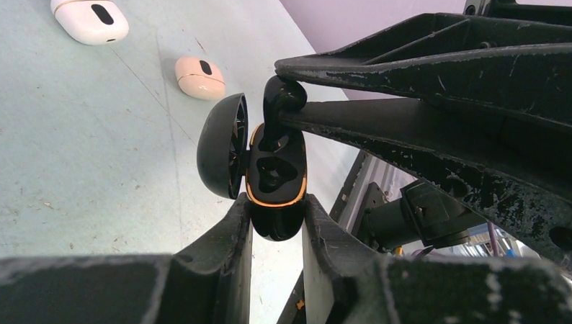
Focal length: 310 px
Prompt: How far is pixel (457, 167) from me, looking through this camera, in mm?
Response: Its depth is about 109 mm.

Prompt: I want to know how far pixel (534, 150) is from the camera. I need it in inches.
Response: I'd estimate 3.9 in.

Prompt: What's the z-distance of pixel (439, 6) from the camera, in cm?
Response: I'd say 55.5 cm.

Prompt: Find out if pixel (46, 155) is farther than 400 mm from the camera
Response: No.

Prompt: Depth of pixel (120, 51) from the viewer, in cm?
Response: Roughly 28.1 cm from the viewpoint.

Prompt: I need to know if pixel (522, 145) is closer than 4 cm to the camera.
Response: No.

